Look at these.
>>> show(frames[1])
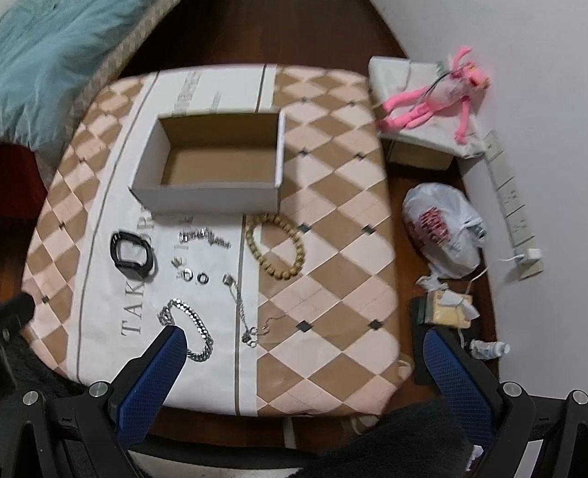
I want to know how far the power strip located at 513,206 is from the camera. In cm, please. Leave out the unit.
60.3
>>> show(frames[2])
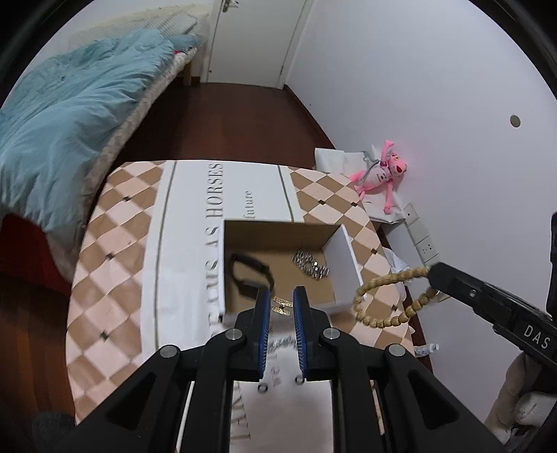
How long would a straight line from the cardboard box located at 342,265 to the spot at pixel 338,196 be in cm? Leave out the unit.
20.5
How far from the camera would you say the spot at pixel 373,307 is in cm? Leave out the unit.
32.8
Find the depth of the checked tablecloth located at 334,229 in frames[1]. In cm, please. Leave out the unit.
35.7
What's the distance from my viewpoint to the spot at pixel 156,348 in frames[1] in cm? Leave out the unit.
8.7
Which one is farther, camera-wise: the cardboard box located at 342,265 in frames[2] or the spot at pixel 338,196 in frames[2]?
spot at pixel 338,196 in frames[2]
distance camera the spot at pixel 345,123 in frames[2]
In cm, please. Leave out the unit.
117.6
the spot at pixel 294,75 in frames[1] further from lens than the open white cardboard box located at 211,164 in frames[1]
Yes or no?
Yes
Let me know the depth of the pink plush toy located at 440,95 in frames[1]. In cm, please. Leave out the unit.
73.5
